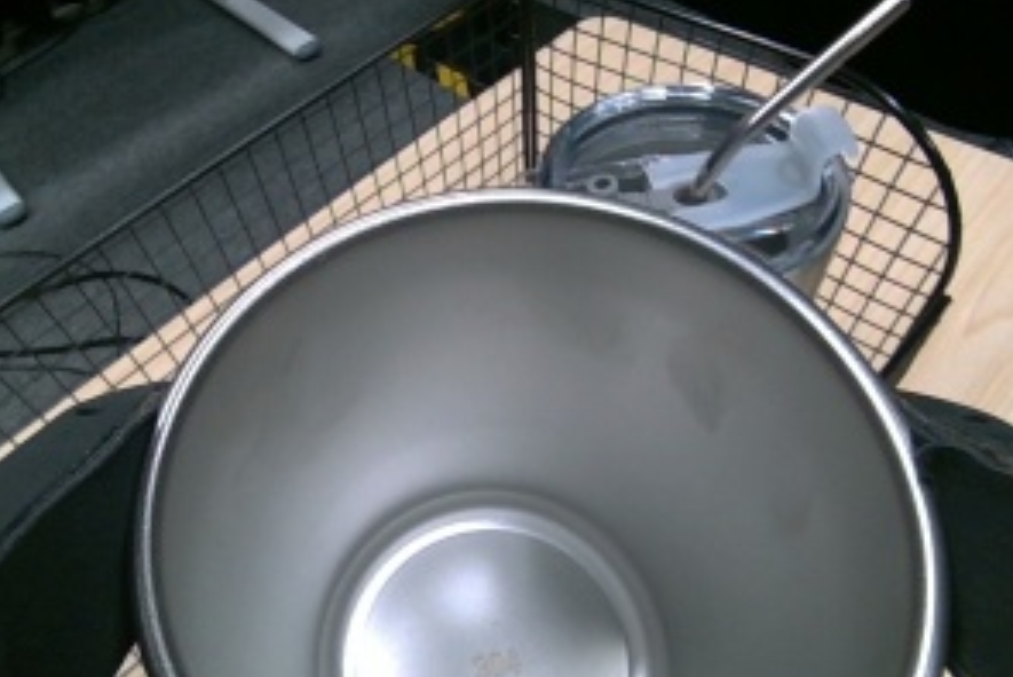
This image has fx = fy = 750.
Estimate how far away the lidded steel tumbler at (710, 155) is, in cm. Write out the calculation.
True span: about 8.0 cm
Edges: (587, 110), (845, 204)
Span in pixels = sqrt((845 - 587)^2 + (204 - 110)^2) = 275 px
Distance from the camera = focal length * true span / span in pixels = 750 * 8.0 / 275 = 21.8 cm
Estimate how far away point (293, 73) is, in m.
1.71
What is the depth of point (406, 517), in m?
0.12
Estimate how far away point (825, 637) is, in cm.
8.7
